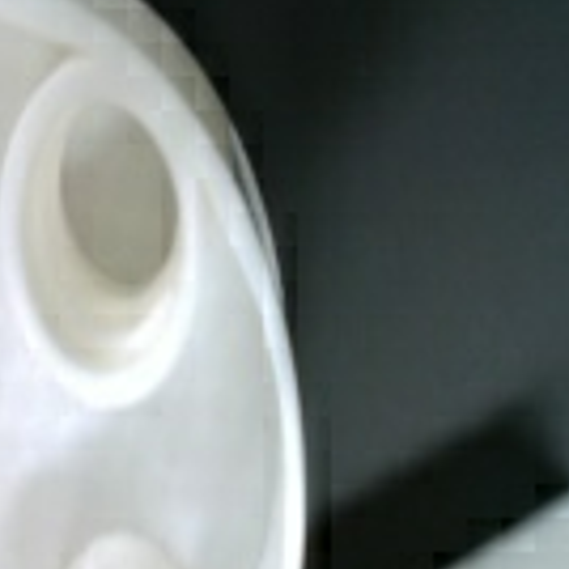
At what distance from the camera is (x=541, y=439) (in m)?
0.149

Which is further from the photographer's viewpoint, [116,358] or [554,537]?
[554,537]

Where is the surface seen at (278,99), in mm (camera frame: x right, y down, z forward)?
(-1, -20, 130)

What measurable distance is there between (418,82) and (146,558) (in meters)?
0.074

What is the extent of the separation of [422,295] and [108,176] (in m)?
0.065

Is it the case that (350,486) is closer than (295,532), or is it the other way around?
(295,532)

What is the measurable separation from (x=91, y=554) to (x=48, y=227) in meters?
0.039

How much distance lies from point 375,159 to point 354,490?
4.1 cm

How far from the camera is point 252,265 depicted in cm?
10.6

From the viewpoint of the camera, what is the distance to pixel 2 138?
0.385ft

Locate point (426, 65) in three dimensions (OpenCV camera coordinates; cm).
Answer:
(2.7, -2.4, 13.2)

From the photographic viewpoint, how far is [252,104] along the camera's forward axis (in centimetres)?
13.0

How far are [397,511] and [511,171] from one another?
1.85 inches

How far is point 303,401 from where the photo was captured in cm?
14.3

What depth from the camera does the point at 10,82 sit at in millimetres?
115

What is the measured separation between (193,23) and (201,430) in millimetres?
44

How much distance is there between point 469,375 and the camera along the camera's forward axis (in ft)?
0.474

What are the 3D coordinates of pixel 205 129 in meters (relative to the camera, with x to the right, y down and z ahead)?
(-0.015, -0.017, 0.126)

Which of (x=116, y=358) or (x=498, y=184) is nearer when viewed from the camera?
(x=116, y=358)

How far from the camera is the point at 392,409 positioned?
0.145 metres

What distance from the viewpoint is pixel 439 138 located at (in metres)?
0.135
